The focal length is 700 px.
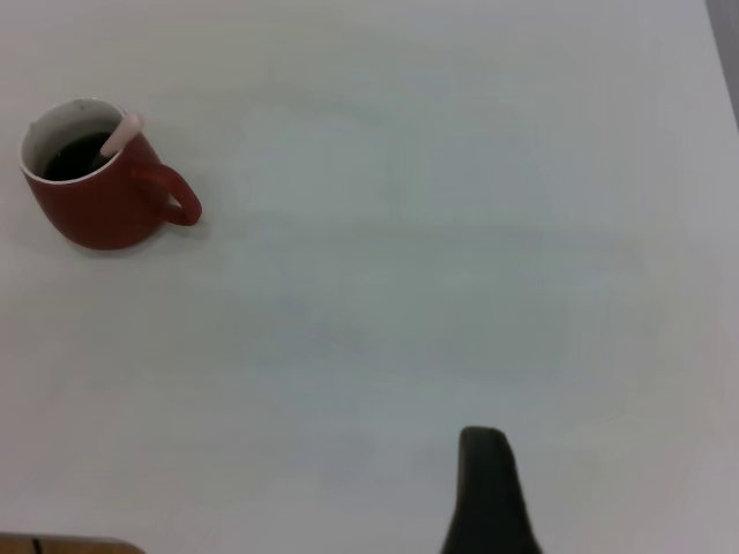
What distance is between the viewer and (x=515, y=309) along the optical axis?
1.768ft

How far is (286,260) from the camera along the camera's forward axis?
0.564m

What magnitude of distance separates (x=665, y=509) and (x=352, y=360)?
23.3 cm

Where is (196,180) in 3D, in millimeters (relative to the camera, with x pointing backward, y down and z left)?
(-605, -88, 143)

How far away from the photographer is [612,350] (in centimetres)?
52.2

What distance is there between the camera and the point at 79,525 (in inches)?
18.41

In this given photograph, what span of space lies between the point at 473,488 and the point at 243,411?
0.418m

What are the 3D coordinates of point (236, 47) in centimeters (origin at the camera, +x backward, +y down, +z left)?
(-67.9, -22.6, 12.2)

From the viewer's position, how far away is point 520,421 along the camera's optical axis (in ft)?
1.630

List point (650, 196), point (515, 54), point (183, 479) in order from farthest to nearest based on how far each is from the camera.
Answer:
point (515, 54)
point (650, 196)
point (183, 479)

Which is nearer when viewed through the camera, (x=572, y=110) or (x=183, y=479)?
(x=183, y=479)

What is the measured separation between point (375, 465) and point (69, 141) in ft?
1.099

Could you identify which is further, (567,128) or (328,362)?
(567,128)

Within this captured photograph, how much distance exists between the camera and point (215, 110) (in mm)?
642

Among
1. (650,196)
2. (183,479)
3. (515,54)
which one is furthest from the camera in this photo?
(515,54)

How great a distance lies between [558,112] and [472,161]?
0.096 m

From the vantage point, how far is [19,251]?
0.575 meters

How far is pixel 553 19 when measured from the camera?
69.0cm

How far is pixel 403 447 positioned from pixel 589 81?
1.264 ft

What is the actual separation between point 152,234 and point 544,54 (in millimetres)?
396

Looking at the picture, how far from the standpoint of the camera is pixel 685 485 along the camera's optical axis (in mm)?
475

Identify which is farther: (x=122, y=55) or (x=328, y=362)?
(x=122, y=55)

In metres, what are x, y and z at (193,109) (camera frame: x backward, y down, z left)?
(-0.643, -0.159, 0.155)
